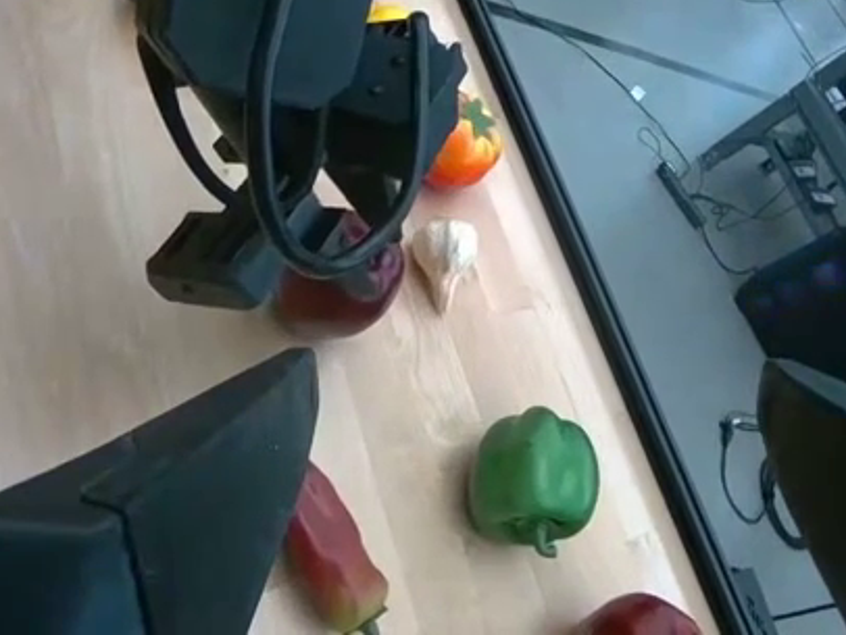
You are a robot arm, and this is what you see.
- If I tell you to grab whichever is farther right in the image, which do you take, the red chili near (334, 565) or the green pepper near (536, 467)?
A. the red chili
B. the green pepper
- B.
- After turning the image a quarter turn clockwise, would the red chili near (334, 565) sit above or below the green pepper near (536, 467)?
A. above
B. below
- A.
